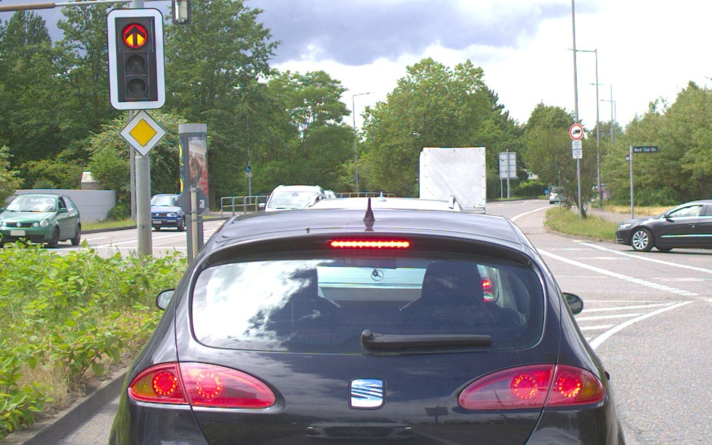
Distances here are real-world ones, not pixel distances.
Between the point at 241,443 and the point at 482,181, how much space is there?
5074 centimetres

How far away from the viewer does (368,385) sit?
15.6 ft

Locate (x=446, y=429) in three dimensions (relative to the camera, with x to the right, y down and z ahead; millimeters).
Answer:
(275, 629, 4846)

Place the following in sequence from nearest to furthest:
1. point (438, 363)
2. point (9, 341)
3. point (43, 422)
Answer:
1. point (438, 363)
2. point (43, 422)
3. point (9, 341)

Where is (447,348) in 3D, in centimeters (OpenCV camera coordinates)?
(31, 43, 543)

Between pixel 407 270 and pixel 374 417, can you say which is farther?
pixel 407 270

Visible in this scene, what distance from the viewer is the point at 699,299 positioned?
900 inches

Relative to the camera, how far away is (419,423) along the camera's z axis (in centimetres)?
481

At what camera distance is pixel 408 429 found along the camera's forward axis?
4814 mm

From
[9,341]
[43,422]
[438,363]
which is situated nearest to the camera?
[438,363]

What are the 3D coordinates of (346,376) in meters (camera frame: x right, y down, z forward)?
(-0.03, 0.47, 4.87)

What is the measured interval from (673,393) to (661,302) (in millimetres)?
9920

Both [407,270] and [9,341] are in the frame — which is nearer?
[407,270]

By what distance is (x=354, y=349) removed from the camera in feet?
17.8

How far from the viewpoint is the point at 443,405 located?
4.81 metres

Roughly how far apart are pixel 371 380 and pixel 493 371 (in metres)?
0.39

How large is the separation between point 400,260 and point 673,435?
5420mm

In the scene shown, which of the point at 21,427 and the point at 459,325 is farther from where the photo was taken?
the point at 21,427

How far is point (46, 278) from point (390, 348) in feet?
34.7

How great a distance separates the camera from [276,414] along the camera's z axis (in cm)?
487

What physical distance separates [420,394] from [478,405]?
7.2 inches

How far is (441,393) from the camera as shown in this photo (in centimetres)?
476

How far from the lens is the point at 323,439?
4836mm
